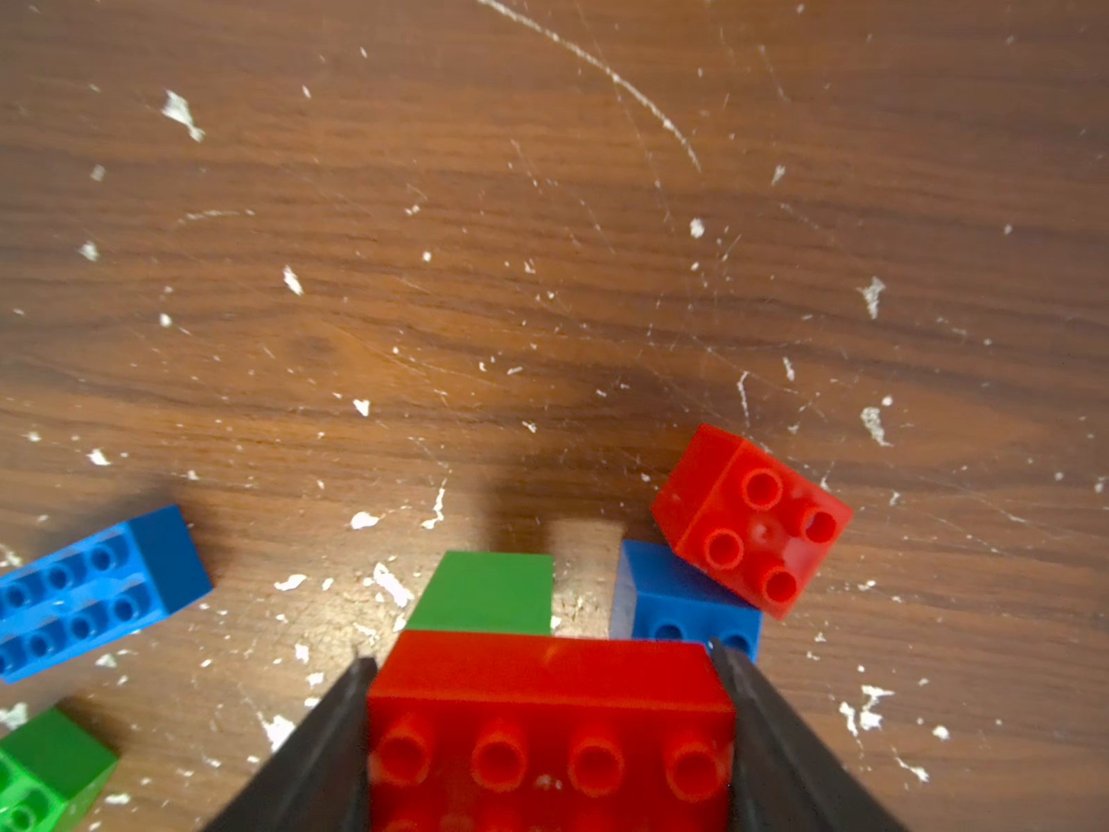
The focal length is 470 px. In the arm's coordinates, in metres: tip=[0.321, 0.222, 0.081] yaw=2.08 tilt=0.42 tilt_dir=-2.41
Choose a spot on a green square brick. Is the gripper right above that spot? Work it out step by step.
Green square brick: pixel (490, 591)
Going straight down, the gripper lands at: (535, 686)
Offset right in the picture ≈ -0.013 m
Offset up in the picture ≈ 0.010 m
Picture right, in the arm's axes = (cos(yaw), sin(yaw)) = (cos(2.08), sin(2.08)) = (-0.487, 0.873)
Picture up, in the arm's axes = (-sin(yaw), cos(yaw)) = (-0.873, -0.487)
Move = offset right * picture right + offset up * picture up = -0.013 * (-0.487, 0.873) + 0.010 * (-0.873, -0.487) = (-0.002, -0.016) m
Target = tip + move = (0.321, 0.222) + (-0.002, -0.016) = (0.319, 0.206) m
Distance to move = sqrt((-0.002)^2 + (-0.016)^2) = 0.016 m
Lined up (within 0.02 m)? 0.016 < 0.02, so yes
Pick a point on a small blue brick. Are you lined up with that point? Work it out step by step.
Small blue brick: pixel (111, 584)
Going straight down, the gripper lands at: (535, 686)
Offset right in the picture ≈ -0.138 m
Offset up in the picture ≈ -0.002 m
Picture right, in the arm's axes = (cos(yaw), sin(yaw)) = (cos(2.08), sin(2.08)) = (-0.487, 0.873)
Picture up, in the arm's axes = (-sin(yaw), cos(yaw)) = (-0.873, -0.487)
Move = offset right * picture right + offset up * picture up = -0.138 * (-0.487, 0.873) + (-0.002) * (-0.873, -0.487) = (0.069, -0.120) m
Target = tip + move = (0.321, 0.222) + (0.069, -0.120) = (0.390, 0.102) m
Distance to move = sqrt(0.069^2 + (-0.120)^2) = 0.138 m
Lined up (within 0.02 m)? 0.138 >= 0.02, so no
